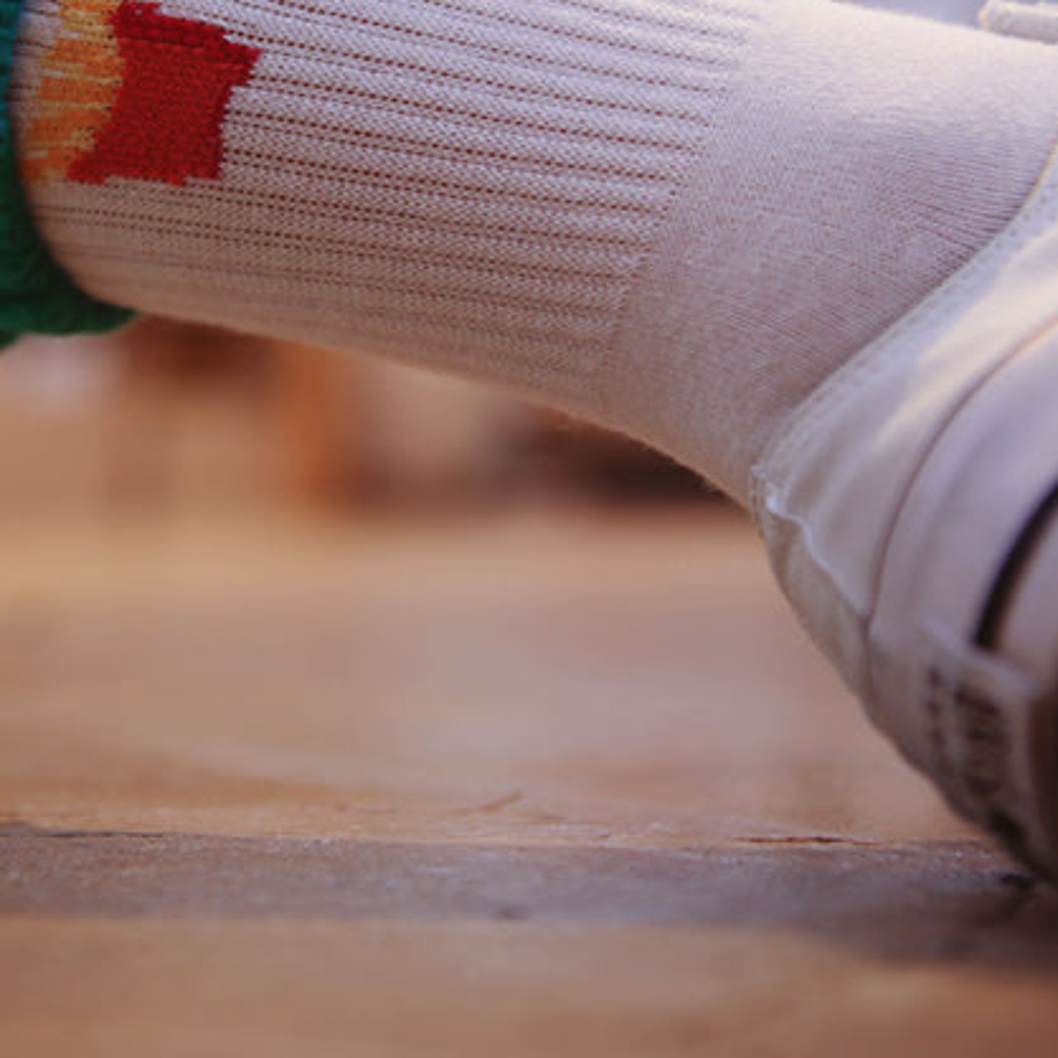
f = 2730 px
Q1. distance camera the white crew sock at pixel (498, 133)
No need to be exact.
A1. 467 mm.

